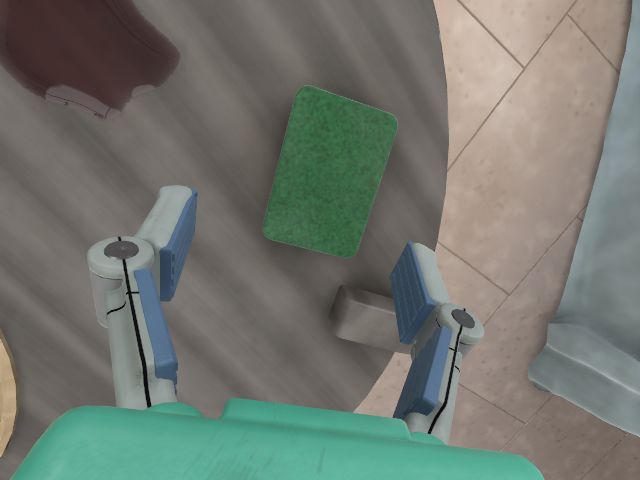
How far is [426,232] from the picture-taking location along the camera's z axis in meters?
0.233

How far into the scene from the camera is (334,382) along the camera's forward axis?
258 millimetres

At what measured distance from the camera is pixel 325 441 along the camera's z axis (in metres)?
0.041

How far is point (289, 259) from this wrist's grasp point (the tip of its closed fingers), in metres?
0.101

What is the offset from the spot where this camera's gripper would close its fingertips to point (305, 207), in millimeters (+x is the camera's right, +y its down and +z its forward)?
(-2, -23, 58)

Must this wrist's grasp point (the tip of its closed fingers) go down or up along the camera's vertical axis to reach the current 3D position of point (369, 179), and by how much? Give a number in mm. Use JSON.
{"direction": "up", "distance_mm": 41}

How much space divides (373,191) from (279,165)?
6.1cm

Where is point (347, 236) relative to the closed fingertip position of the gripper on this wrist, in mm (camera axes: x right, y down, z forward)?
(25, -5, 66)

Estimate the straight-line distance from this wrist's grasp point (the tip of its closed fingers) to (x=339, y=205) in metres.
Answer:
0.068

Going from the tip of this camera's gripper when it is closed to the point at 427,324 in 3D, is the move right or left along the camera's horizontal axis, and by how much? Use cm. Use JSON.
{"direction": "right", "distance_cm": 4.6}

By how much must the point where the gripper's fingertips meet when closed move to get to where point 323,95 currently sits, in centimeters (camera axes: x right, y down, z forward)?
(0.9, -8.6, 4.3)

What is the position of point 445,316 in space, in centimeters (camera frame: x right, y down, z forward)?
(4.0, 2.5, 9.5)

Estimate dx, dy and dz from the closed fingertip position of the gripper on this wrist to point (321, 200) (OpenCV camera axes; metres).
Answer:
(0.008, -0.027, 0.058)

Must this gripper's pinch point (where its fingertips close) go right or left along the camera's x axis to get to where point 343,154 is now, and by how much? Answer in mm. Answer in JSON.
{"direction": "right", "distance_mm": 22}

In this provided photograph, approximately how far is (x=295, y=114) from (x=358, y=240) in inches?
3.40

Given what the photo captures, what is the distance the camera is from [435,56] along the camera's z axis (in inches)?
7.91

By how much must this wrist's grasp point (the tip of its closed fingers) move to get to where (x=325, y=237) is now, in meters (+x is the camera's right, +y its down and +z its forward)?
(0.011, -0.004, 0.064)

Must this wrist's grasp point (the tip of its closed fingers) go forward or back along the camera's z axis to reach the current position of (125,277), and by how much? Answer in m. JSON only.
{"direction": "back", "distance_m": 0.054}

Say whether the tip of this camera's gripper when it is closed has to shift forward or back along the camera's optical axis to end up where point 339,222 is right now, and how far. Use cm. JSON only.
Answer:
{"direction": "forward", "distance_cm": 6.3}

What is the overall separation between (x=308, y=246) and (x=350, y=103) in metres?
0.090
